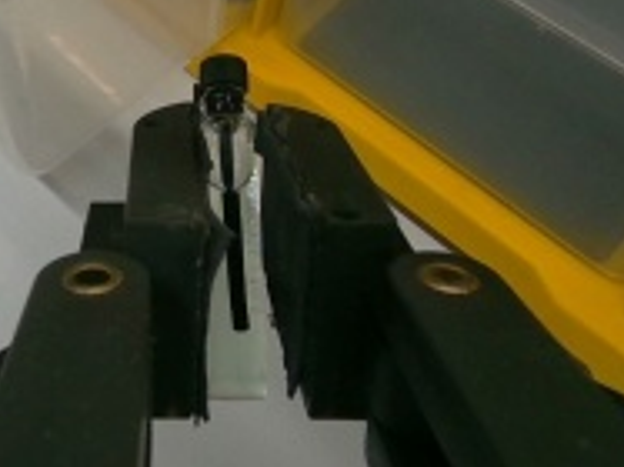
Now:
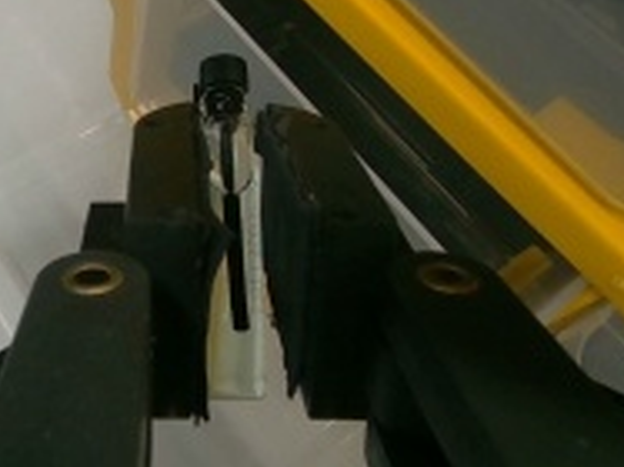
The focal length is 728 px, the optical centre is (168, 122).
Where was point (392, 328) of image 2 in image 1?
on the gripper
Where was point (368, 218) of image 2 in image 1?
on the gripper
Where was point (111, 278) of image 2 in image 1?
on the gripper
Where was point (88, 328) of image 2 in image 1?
on the gripper
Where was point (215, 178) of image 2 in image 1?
on the gripper
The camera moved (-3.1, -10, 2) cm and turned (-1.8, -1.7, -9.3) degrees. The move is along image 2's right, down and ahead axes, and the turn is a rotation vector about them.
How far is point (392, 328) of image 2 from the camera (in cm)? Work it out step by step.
In image 1: it moves with the camera, so can't triangulate
Estimated depth ≈ 6.8 cm
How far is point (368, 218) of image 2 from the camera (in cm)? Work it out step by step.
In image 1: it moves with the camera, so can't triangulate
Estimated depth ≈ 7.5 cm
